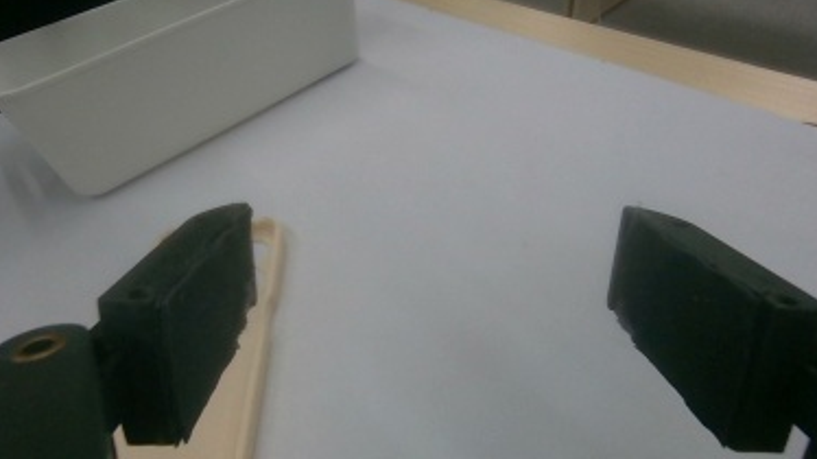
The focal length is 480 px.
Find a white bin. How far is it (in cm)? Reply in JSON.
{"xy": [132, 79], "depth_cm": 31.4}
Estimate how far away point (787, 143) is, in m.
0.30
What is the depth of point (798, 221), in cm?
25.5
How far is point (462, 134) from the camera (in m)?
0.35
